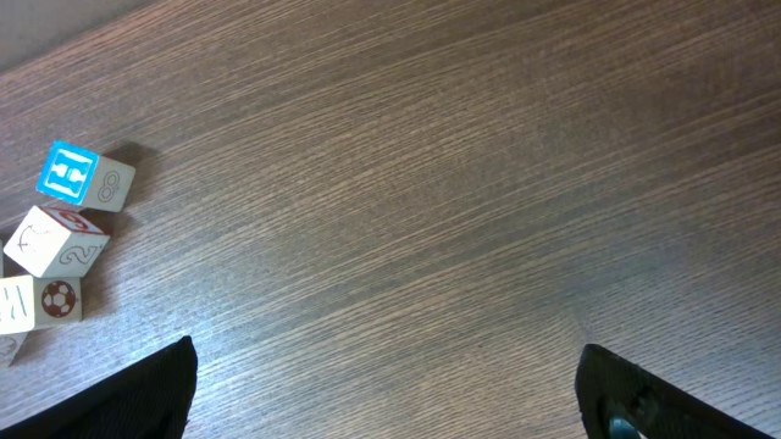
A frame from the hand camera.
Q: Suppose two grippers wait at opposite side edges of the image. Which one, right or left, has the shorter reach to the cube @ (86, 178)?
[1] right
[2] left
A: 2
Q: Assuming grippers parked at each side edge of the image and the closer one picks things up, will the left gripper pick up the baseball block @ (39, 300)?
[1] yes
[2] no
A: 1
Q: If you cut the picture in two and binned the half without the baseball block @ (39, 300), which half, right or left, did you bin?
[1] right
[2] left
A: 1
